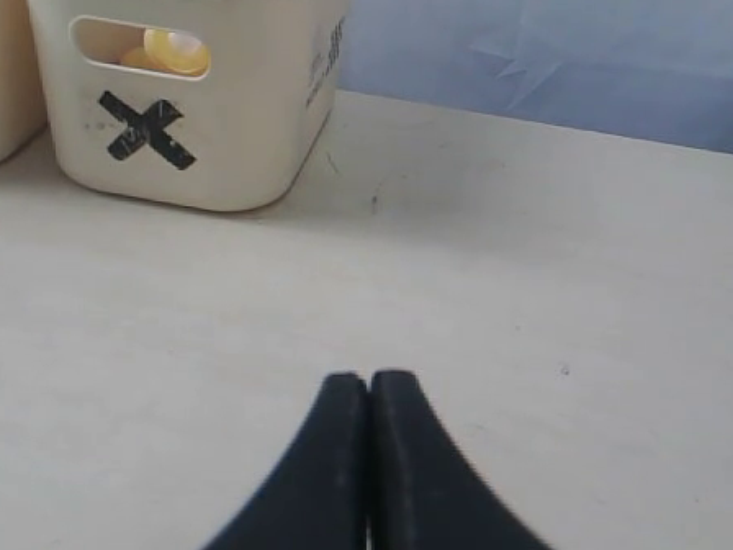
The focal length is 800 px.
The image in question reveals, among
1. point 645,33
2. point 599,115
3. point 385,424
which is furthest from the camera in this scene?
point 599,115

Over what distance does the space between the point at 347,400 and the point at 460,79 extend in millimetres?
728

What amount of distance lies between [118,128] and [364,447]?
416 mm

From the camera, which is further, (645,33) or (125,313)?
(645,33)

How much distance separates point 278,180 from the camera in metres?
0.51

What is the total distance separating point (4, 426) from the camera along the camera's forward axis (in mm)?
351

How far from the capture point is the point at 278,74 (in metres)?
0.45

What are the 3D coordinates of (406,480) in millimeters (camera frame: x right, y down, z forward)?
(4, 22, 87)

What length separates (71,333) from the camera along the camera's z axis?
0.40m

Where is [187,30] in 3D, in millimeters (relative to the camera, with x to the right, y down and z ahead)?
(-95, -130, 420)

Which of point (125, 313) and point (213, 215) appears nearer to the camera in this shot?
point (125, 313)

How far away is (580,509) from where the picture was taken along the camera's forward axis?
34.5 centimetres

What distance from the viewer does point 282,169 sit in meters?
0.50

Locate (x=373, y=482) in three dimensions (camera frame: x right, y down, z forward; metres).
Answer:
(0.001, 0.024, 0.097)

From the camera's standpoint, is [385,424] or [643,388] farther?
[643,388]

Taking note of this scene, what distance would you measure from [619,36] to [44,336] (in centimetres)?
57.2

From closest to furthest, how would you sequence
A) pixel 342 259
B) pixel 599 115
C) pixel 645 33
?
pixel 342 259
pixel 645 33
pixel 599 115

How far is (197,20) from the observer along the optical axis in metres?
0.42

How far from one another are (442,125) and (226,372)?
0.33m

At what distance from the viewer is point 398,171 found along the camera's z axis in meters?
0.57

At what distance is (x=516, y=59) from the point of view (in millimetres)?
770

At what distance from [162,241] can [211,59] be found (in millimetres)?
111

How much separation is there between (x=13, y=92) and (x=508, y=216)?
0.33 metres
